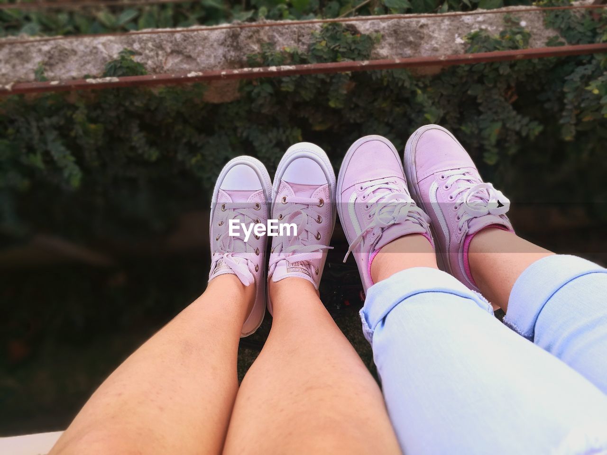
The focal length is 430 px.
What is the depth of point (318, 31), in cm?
57.7
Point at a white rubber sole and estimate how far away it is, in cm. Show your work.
Location: (267, 194)
Edge pixels: (242, 156), (256, 329)
Apparent size = sqrt((256 - 242)^2 + (329 - 156)^2) = 174 px
Physical size ≈ 24.5 cm
Depth = focal length * physical size / apparent size = 430 * 24.5 / 174 = 60.5 cm
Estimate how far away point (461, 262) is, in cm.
49.3
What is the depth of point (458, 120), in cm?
62.8
